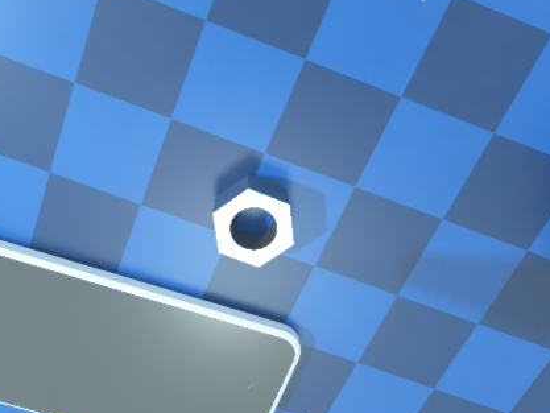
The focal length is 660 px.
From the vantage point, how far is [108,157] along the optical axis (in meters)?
0.227

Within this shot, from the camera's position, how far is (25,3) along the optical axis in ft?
0.671

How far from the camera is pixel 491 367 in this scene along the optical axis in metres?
0.269

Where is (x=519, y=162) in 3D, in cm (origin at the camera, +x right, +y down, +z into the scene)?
(8.2, -1.4, 23.4)

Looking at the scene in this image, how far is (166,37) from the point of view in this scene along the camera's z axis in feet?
0.693

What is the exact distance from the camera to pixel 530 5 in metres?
0.213

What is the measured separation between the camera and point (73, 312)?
0.242 m

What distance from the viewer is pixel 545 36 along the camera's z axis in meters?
0.217

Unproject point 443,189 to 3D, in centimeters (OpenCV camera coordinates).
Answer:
(5.8, -0.6, 23.7)

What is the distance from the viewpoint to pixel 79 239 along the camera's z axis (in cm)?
23.9
